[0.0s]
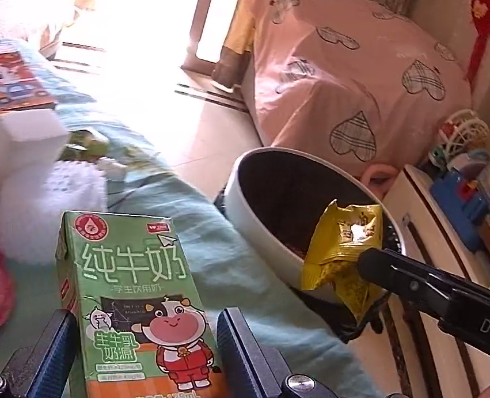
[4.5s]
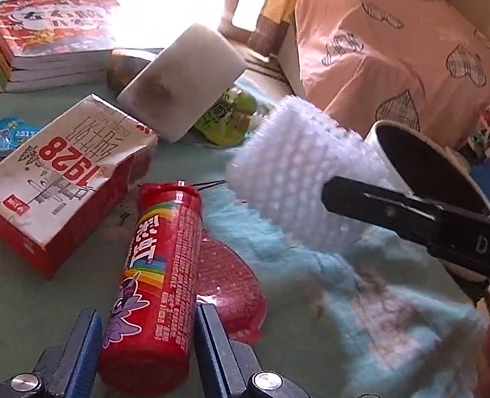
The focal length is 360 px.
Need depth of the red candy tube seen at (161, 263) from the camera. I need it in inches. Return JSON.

{"result_in": 4.7}

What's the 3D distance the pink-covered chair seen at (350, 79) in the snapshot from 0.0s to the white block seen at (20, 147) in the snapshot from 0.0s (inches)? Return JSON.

{"result_in": 53.1}

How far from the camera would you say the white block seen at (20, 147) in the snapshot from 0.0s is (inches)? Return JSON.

{"result_in": 7.0}

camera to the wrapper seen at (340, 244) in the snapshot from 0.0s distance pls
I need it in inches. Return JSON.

{"result_in": 8.3}

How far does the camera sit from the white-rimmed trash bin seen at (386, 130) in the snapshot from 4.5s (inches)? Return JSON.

{"result_in": 15.0}

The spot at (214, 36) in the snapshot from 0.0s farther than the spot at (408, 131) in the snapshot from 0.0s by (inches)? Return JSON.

{"result_in": 34.5}

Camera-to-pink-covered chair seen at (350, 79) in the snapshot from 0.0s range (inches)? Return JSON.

{"result_in": 52.0}

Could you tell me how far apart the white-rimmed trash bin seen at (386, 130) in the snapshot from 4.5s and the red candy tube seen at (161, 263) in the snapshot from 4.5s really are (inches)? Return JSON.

{"result_in": 13.5}

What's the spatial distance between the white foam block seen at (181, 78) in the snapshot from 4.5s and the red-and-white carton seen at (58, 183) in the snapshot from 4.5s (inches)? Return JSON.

{"result_in": 4.4}

